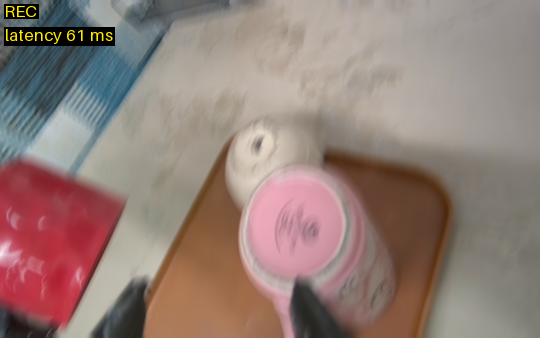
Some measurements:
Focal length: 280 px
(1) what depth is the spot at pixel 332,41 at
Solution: 42.2 cm, roughly.
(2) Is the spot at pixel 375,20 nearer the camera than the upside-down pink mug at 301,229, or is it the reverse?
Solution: Should be the upside-down pink mug at 301,229.
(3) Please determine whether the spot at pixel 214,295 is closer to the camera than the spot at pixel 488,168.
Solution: nope
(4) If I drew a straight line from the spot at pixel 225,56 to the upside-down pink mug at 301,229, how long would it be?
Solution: Looks like 44.2 cm.
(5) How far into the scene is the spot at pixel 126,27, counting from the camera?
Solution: Approximately 71.9 cm.
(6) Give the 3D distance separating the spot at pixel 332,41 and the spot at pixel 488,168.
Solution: Around 24.3 cm, point to point.
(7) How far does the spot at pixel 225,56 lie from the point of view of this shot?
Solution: That's 54.6 cm.
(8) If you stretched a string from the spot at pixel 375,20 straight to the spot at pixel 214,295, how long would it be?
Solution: Close to 38.9 cm.
